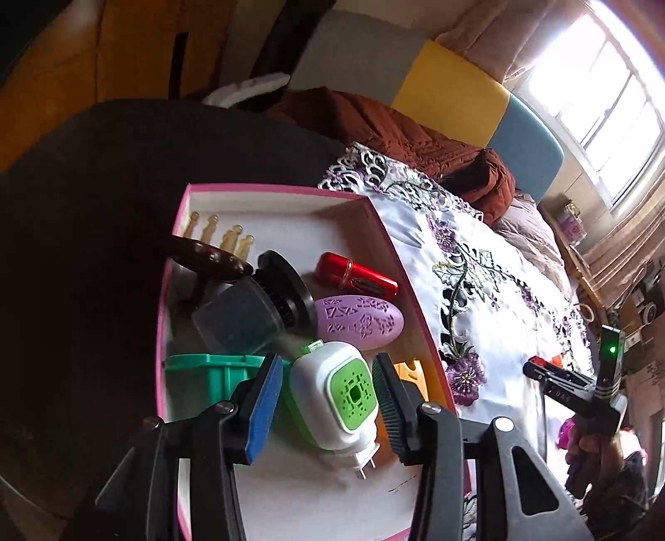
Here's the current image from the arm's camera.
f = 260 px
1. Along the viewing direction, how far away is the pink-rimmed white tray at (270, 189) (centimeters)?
22.8 centimeters
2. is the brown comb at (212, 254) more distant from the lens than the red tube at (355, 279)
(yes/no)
no
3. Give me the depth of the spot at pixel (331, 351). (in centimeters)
13.2 centimeters
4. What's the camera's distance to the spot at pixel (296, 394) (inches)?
4.8 inches
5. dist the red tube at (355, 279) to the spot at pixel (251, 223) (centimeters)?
11.2 centimeters
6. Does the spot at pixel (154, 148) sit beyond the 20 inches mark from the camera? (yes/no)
no
